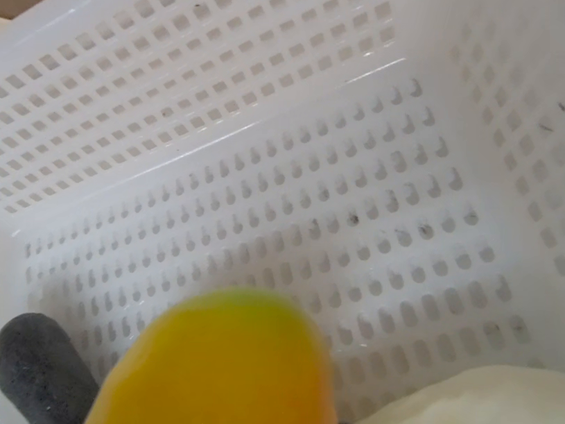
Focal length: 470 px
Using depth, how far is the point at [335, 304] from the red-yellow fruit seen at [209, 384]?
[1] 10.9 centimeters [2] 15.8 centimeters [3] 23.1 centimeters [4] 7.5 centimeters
[2] 15.8 centimeters
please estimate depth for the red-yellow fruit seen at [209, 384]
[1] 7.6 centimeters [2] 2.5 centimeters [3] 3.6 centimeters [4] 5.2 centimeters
[1] 7.6 centimeters
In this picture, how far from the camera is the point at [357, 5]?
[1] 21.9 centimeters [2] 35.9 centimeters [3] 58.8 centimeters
[1] 21.9 centimeters
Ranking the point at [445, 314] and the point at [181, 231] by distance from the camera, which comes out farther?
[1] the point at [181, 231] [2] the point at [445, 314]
[1] the point at [181, 231]
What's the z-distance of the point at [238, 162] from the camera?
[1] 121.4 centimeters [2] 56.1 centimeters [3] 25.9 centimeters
[3] 25.9 centimeters
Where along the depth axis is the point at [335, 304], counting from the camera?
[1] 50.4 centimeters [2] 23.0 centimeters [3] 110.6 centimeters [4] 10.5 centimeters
[2] 23.0 centimeters
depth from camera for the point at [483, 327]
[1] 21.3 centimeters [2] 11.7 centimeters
[1] 21.3 centimeters
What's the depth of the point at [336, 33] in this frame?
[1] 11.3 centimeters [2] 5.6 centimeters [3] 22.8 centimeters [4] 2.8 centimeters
[3] 22.8 centimeters
